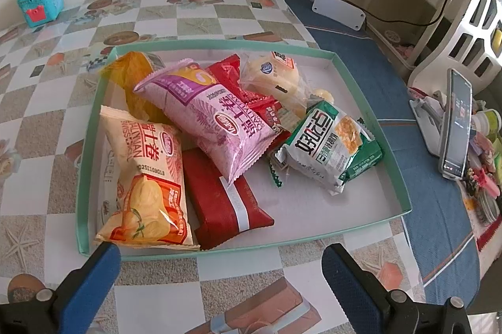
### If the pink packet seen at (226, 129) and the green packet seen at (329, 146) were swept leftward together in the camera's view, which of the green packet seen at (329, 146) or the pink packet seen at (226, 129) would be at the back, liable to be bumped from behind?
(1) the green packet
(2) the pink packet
1

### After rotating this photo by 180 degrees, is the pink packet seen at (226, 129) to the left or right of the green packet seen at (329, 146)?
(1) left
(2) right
2

